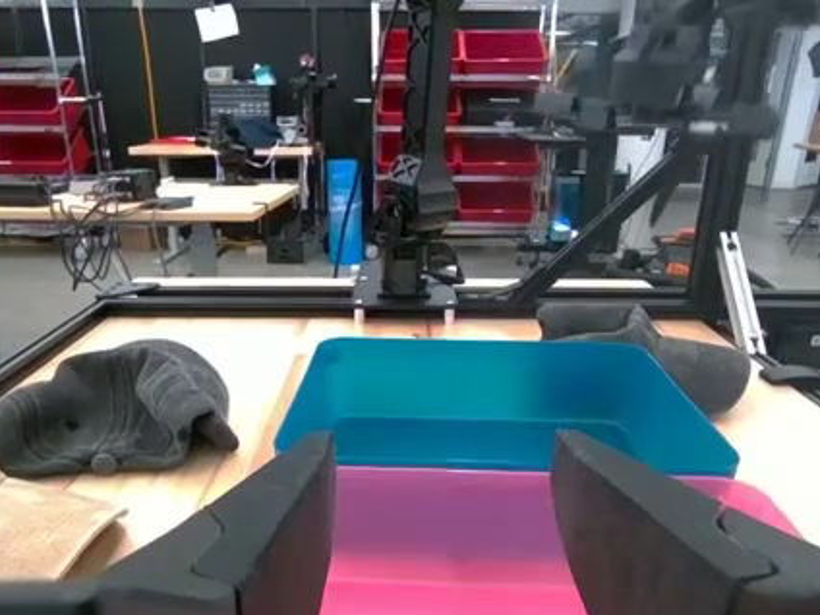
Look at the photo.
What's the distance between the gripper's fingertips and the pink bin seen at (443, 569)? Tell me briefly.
Close to 261 mm.

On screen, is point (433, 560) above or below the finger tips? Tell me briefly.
Point (433, 560) appears below the finger tips in the 2D image.

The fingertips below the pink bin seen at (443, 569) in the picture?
No.

